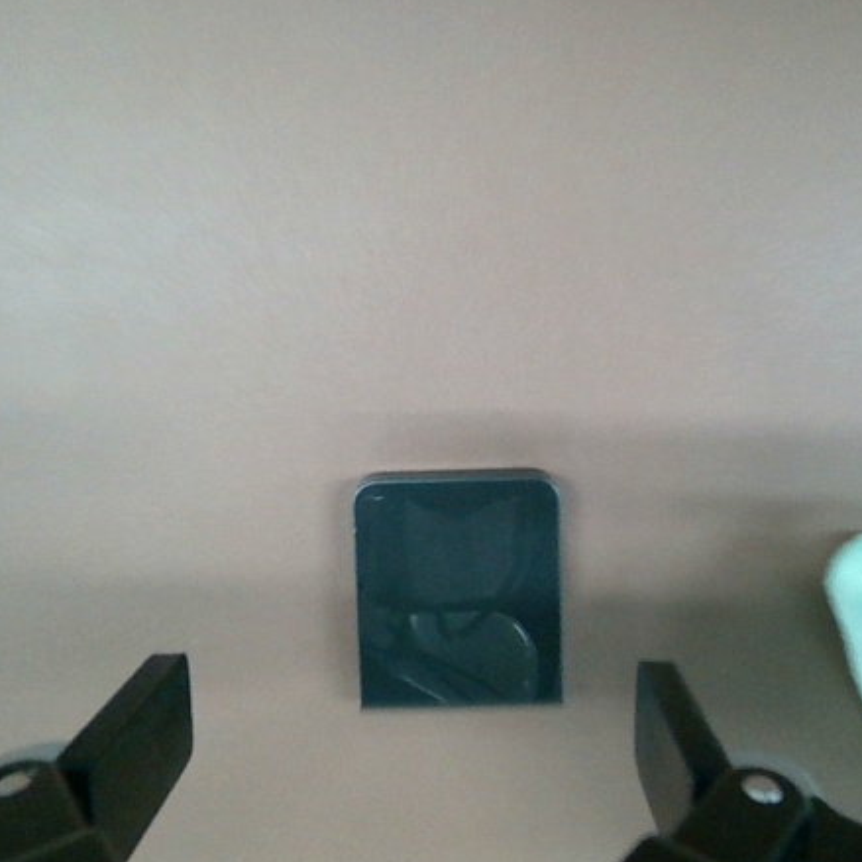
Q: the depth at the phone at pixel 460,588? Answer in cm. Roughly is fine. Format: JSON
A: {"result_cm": 28}
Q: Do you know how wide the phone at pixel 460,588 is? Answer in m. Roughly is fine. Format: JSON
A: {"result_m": 0.08}
